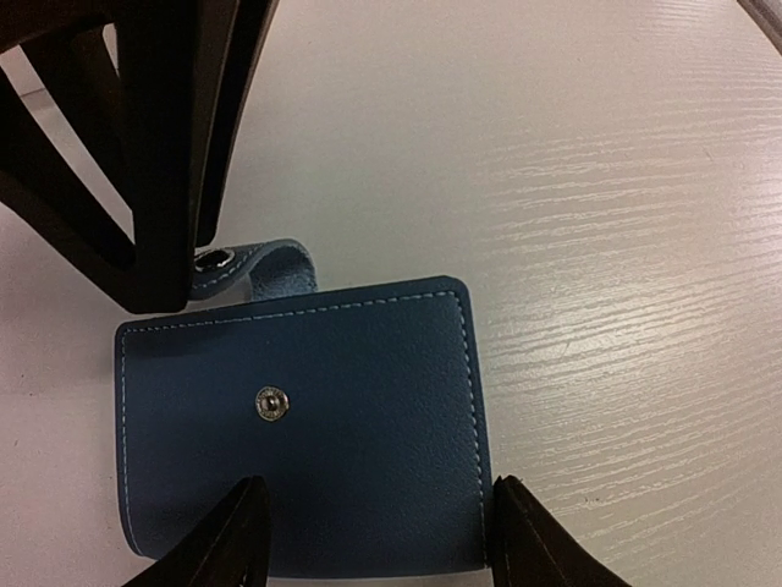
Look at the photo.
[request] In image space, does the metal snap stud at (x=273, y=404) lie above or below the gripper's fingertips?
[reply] above
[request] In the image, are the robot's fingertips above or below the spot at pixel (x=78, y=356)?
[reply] below
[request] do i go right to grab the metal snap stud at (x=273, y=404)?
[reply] no
